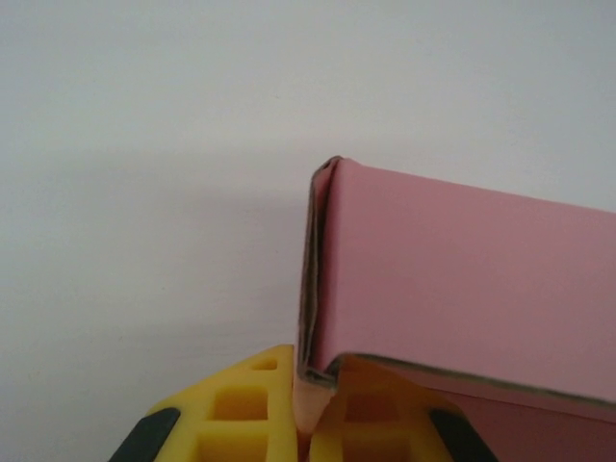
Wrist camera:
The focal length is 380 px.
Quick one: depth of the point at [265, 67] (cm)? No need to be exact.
~23 centimetres

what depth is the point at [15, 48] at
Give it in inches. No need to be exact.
~9 inches

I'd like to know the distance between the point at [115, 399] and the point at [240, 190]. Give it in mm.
~100 millimetres

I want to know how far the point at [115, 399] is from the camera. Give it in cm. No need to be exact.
~13 centimetres

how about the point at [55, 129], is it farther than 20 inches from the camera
no

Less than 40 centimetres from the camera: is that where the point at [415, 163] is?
yes

